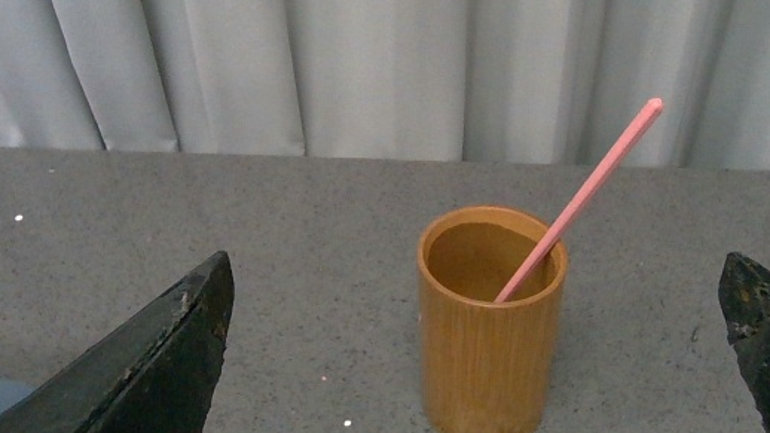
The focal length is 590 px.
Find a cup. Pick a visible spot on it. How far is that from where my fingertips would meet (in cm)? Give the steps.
Where the fingertips would meet: pixel (463, 268), depth ≈ 10.0 cm
Cup: pixel (486, 350), depth ≈ 31.0 cm
Ahead = object depth − fingertip depth = 31.0 − 10.0 = 21.0 cm
Right of the fingertips ≈ 2.9 cm
Down from the fingertips ≈ 9.0 cm
Distance = √(ahead² + right² + down²) = √(21.0² + 2.9² + 9.0²) = 23.0 cm
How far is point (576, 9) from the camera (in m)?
0.555
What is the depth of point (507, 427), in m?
0.350
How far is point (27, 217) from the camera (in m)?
0.557
